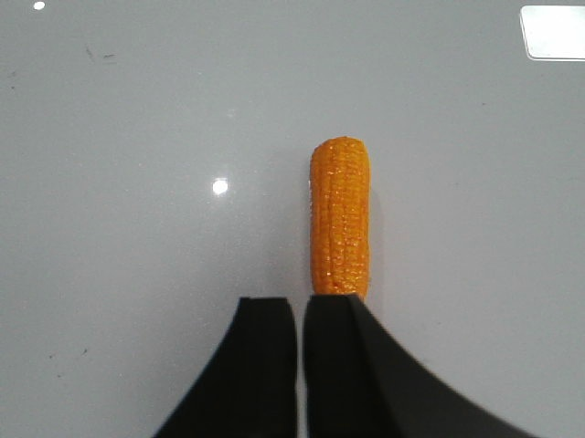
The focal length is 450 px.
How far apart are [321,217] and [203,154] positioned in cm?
13.3

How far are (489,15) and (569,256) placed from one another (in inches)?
9.75

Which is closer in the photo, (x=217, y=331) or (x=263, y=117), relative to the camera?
(x=217, y=331)

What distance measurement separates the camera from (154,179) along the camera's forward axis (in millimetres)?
372

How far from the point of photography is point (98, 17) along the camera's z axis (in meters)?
0.470

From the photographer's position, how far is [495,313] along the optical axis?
306 millimetres

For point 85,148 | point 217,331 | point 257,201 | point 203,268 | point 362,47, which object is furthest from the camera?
point 362,47

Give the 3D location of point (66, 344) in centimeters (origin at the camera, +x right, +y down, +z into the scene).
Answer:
(-15.4, 9.4, 31.3)

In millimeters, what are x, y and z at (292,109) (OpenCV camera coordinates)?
(2, -87, 398)

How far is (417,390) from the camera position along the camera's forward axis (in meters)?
0.080

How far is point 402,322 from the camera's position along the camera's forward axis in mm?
306

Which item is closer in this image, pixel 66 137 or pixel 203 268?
pixel 203 268

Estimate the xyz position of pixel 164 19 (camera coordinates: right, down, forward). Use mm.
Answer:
(-127, -193, 462)

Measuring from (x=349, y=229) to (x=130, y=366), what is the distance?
17.3 centimetres

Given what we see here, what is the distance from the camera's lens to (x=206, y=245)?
0.342 m

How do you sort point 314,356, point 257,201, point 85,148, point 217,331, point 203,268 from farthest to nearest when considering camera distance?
point 85,148 → point 257,201 → point 203,268 → point 217,331 → point 314,356

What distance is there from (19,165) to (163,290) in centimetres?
17.8

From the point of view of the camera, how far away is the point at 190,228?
349 millimetres

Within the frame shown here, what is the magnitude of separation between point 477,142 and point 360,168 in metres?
0.120

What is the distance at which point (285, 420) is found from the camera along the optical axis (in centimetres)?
7.7

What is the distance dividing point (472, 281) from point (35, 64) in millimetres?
441

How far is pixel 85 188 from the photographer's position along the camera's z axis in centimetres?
37.1

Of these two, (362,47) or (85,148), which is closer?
(85,148)
